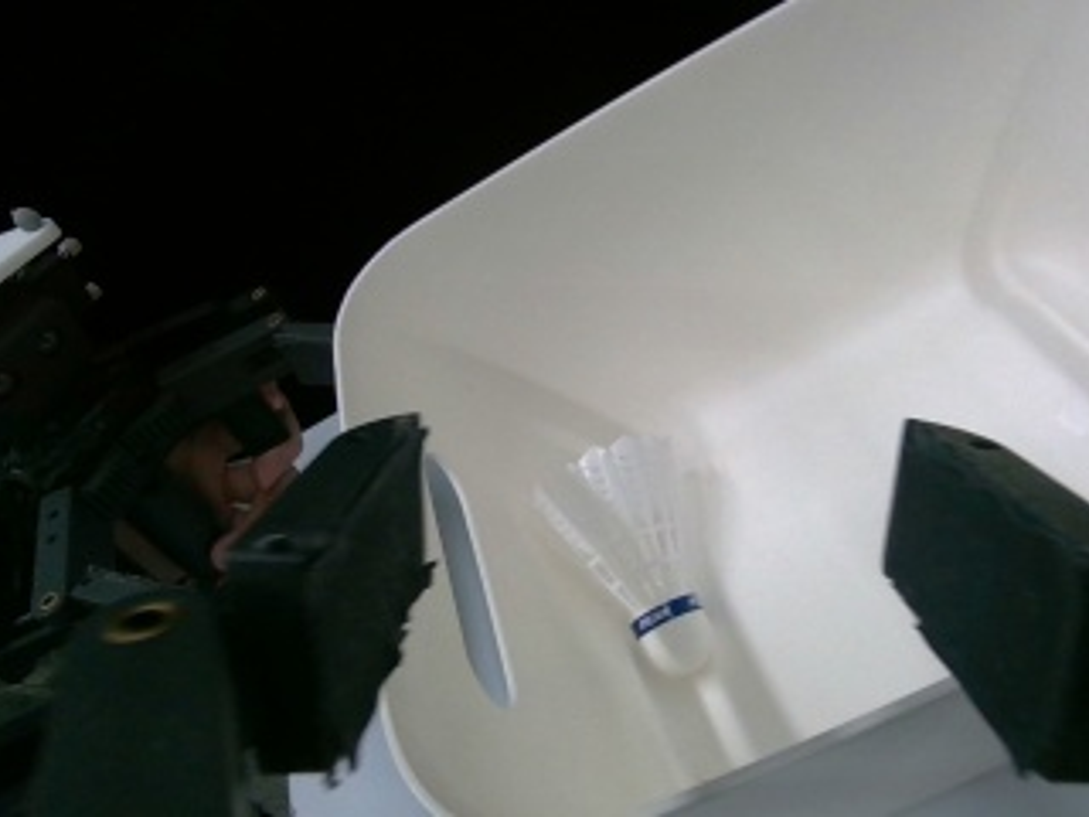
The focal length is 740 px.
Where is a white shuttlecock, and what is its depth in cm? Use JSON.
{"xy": [607, 502], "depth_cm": 27.7}
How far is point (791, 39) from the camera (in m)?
0.224
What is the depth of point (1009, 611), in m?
0.079
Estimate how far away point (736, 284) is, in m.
0.286
